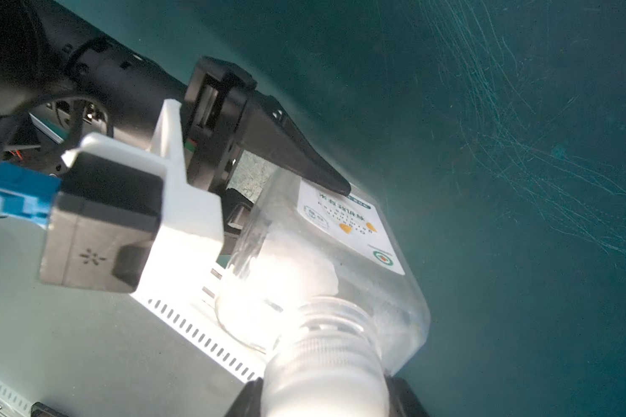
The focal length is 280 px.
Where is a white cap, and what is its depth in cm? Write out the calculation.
Location: (324, 395)
Edges: (261, 409), (384, 380)
Size in pixels = √((384 - 261)² + (409 - 380)²) = 126 px
Real size ≈ 3.6 cm
Distance from the camera = focal length × real size / size in pixels = 280 × 3.6 / 126 = 8.0 cm
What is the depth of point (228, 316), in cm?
11.4
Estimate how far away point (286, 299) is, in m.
0.11
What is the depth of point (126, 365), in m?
0.46
